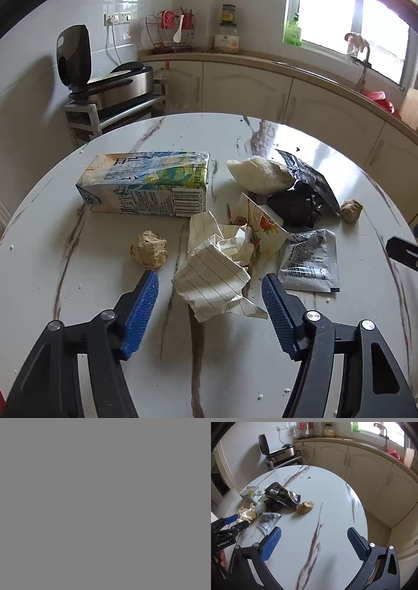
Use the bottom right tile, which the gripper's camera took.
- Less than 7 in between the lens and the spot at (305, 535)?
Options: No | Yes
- Yes
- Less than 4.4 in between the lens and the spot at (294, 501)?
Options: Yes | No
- No
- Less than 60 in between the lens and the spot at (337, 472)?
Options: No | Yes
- Yes
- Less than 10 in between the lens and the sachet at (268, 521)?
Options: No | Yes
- Yes
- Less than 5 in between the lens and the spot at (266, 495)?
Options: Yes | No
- No
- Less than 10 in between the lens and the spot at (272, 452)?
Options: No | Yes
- No
